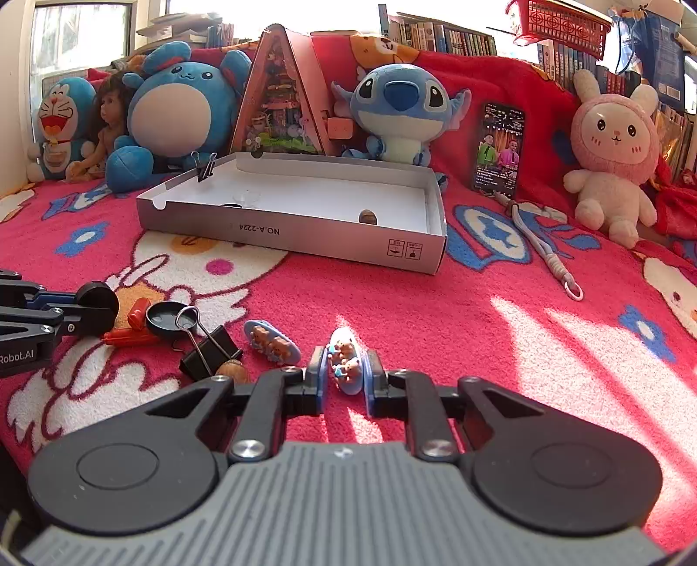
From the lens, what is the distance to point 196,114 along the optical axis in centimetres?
42.1

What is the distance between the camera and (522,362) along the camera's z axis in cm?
17.5

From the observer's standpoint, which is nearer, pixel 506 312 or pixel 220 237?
pixel 506 312

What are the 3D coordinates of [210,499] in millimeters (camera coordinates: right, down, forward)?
(-22, 36, 40)

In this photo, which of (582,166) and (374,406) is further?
(582,166)

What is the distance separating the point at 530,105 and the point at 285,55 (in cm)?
40.1

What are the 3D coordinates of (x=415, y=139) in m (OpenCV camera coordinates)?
(0.101, -0.194, 0.423)

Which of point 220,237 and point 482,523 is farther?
point 220,237

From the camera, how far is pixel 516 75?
404 mm

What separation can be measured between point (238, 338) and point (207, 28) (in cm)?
65.7

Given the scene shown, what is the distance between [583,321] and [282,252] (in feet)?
0.842

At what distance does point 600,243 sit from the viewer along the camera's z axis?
0.332 m

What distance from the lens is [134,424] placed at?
56mm

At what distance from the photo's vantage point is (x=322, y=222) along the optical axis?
0.810 feet

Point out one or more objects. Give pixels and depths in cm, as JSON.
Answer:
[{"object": "blue bear clip", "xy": [346, 361], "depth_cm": 14.2}]

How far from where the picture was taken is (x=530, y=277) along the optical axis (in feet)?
0.849

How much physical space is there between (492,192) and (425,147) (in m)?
0.134

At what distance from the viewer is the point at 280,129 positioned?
0.458 metres
